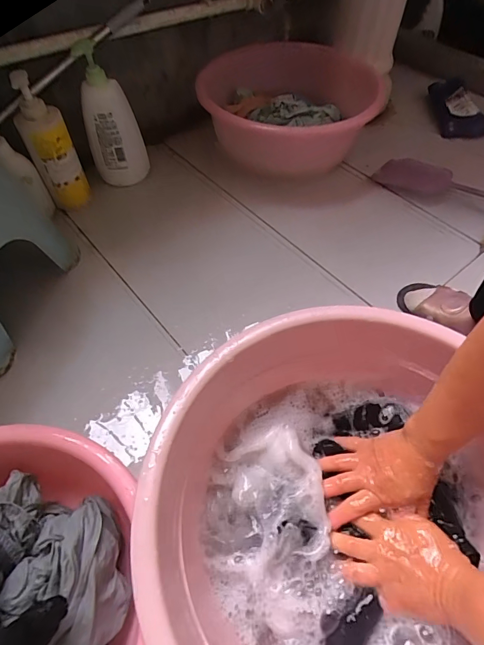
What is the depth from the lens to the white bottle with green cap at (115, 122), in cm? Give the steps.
Edge pixels: (84, 39), (130, 185)
Actual span across the view: about 31.1 cm
Span in pixels = sqrt((130 - 84)^2 + (185 - 39)^2) = 153 px
Focal length: about 390 px
Distance from the camera = focal length * actual span / span in pixels = 390 * 31.1 / 153 = 79.3 cm
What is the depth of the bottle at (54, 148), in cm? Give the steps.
Edge pixels: (14, 71), (81, 207)
Actual span across the view: about 28.6 cm
Span in pixels = sqrt((81 - 14)^2 + (207 - 71)^2) = 152 px
Distance from the camera = focal length * actual span / span in pixels = 390 * 28.6 / 152 = 73.4 cm
